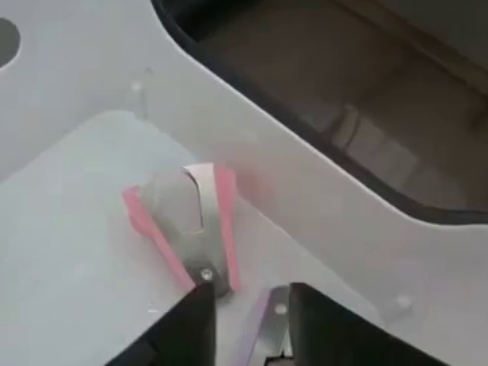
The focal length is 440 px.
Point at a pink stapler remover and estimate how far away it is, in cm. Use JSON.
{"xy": [180, 206], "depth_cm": 17.3}
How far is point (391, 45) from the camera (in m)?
0.242
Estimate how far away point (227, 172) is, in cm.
17.7
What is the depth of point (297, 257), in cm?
18.2
